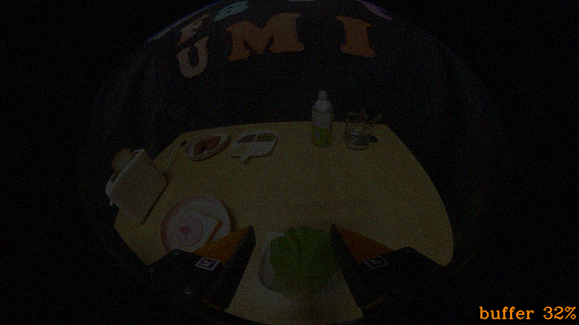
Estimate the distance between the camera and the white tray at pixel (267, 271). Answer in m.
0.192 meters
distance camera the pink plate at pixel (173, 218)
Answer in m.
0.259 meters
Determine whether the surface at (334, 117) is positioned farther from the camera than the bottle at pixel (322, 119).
Yes
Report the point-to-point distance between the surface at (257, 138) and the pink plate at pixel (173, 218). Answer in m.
0.412 meters
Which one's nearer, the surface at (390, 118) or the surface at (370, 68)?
The surface at (370, 68)
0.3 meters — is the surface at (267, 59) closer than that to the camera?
No
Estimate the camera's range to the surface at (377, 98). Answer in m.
0.543 meters
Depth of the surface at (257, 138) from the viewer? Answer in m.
0.520 meters
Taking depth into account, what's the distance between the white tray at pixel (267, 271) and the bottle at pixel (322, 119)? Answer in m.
0.432 meters
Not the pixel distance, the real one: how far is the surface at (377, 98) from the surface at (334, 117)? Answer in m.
0.247 meters
